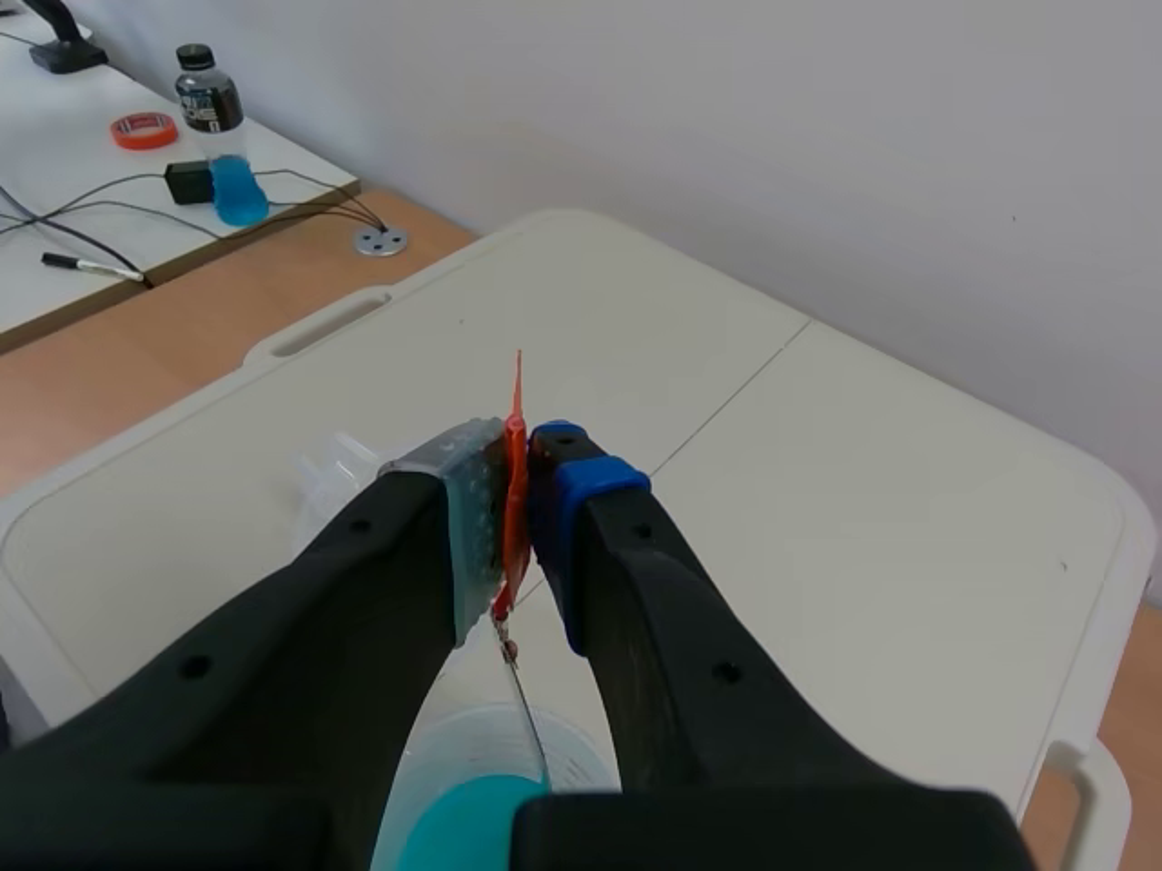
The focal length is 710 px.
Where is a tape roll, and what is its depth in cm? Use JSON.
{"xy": [147, 133], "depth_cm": 113.3}
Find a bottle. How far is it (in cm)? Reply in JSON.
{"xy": [207, 88], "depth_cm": 86.3}
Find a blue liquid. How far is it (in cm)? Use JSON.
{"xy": [476, 839], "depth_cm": 29.0}
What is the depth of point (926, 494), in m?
0.472
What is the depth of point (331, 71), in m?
1.029
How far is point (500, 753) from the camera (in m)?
0.274
